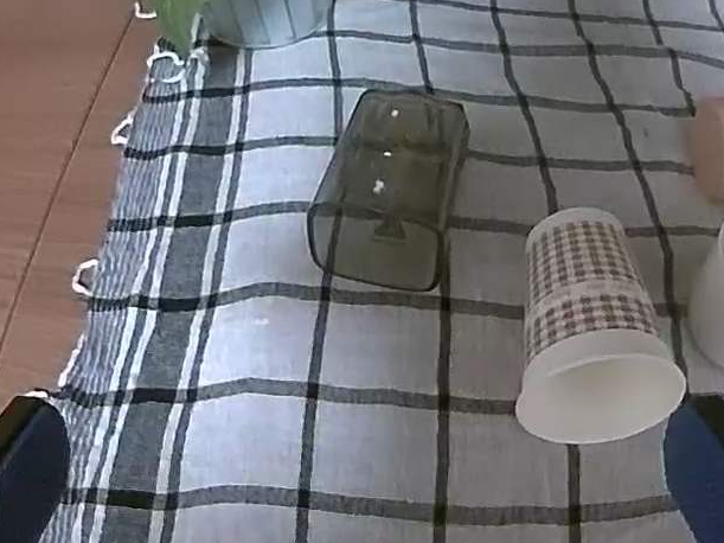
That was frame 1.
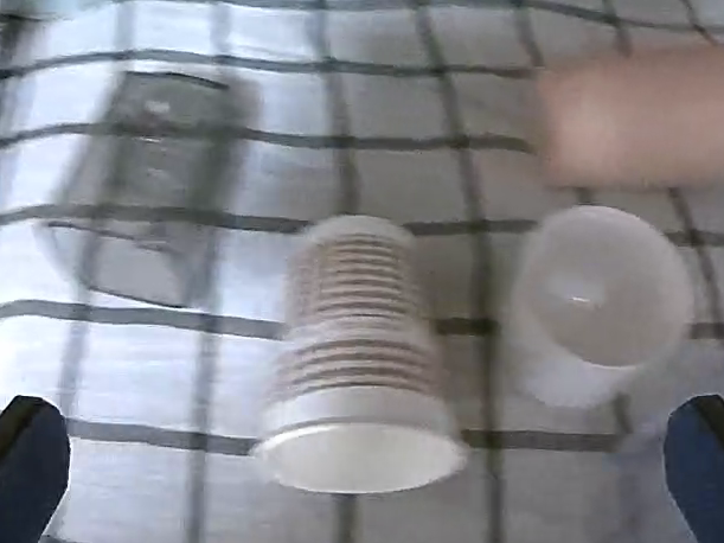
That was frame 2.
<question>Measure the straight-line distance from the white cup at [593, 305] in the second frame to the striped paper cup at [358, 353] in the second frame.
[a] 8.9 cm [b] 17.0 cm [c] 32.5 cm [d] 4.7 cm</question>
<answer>a</answer>
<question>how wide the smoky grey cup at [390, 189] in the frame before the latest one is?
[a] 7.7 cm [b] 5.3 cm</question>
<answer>a</answer>
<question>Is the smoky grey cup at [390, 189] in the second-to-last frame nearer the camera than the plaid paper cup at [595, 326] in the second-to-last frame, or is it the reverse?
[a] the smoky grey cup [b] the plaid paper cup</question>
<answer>b</answer>
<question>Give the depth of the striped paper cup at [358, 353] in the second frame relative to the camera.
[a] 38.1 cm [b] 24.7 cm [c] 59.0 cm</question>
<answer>b</answer>
